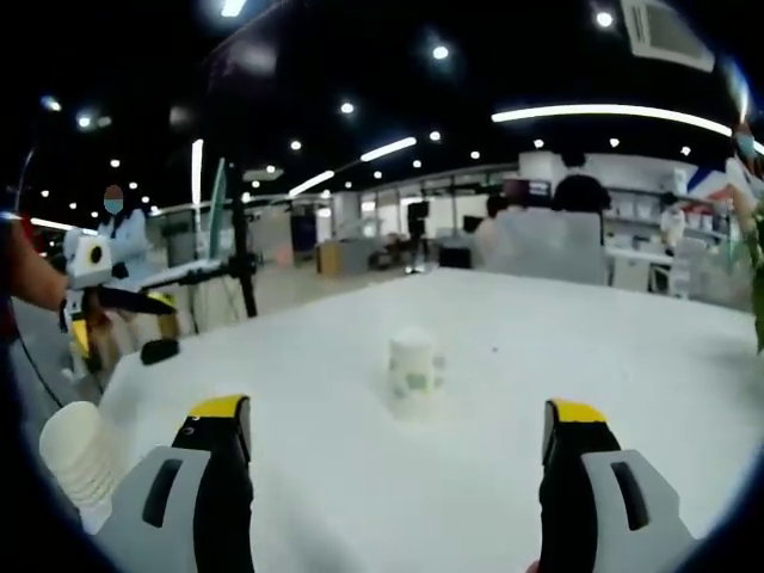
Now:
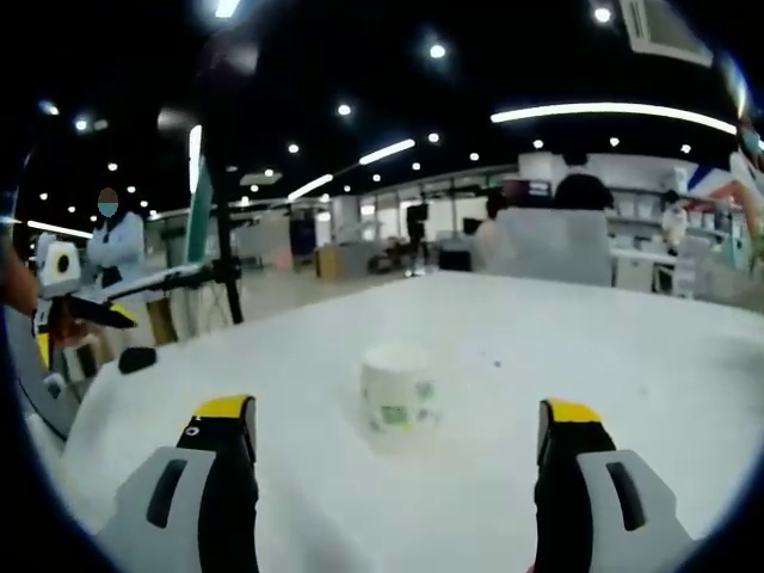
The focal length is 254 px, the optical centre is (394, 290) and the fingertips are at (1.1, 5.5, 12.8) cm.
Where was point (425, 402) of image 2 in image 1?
[431, 394]
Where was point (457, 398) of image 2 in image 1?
[460, 390]
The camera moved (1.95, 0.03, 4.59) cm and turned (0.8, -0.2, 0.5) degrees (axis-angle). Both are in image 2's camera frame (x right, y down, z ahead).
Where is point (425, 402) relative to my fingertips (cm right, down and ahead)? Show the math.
Same point in image 1: (431, 394)
Lens distortion: too large to triangulate
Estimated depth ≈ 16.6 cm
Right of the camera ≈ 2.2 cm
Down from the camera ≈ 8.0 cm
Offset = (right, down, depth) − fingertips = (2.2, 8.0, 16.6) − (1.1, 5.5, 12.8) = (1.1, 2.5, 3.8) cm
Is that point where the fingertips would close? no
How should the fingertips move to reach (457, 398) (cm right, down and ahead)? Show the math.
Same point in image 1: (460, 390)
Lens distortion: small
With the camera's turn undone = (460, 390) rotated by (-0.8, 0.2, -0.5) degrees = (462, 394)
Parallax in x = 462 − 457 = 5 px, too small to triangulate
Estimated depth ≈ 24.0 cm
Right of the camera ≈ 6.6 cm
Down from the camera ≈ 11.2 cm
Offset = (right, down, depth) − fingertips = (6.6, 11.2, 24.0) − (1.1, 5.5, 12.8) = (5.5, 5.7, 11.2) cm
Is that point where the fingertips would close? no
